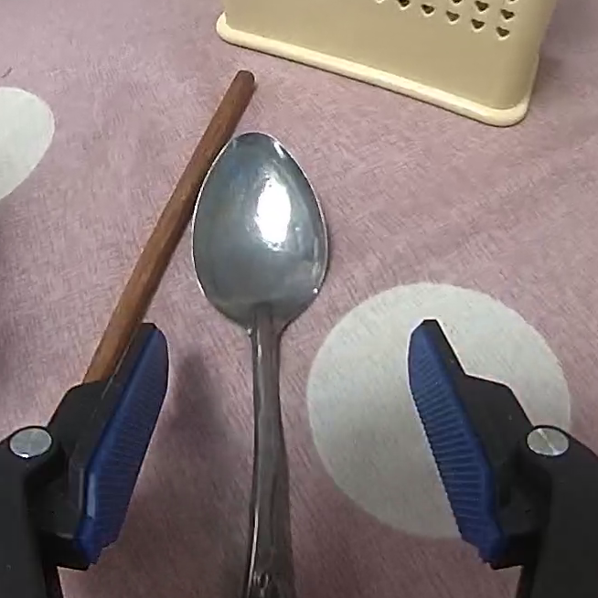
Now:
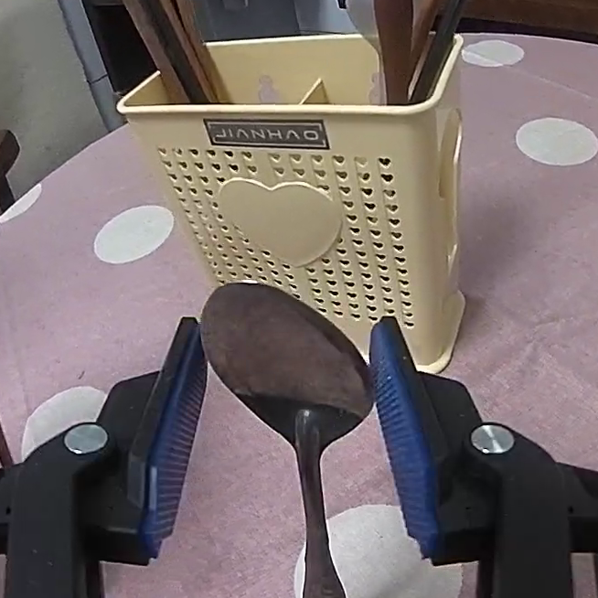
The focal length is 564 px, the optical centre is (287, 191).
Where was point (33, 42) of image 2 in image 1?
out of view
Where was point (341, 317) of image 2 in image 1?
[405, 10]
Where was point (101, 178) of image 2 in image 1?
out of view
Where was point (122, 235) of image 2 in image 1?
out of view
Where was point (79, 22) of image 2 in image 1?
out of view
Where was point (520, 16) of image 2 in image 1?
out of view
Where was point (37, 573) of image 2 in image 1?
on the gripper
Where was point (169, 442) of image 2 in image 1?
on the gripper
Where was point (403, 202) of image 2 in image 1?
out of view
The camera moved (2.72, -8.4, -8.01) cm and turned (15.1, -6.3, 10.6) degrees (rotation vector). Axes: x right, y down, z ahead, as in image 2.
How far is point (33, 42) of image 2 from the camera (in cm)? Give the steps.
Same point in image 1: out of view, so can't triangulate
Depth ≈ 103.1 cm
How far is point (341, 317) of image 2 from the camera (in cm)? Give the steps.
Same point in image 1: (405, 10)
Lens distortion: too large to triangulate
Depth ≈ 27.1 cm
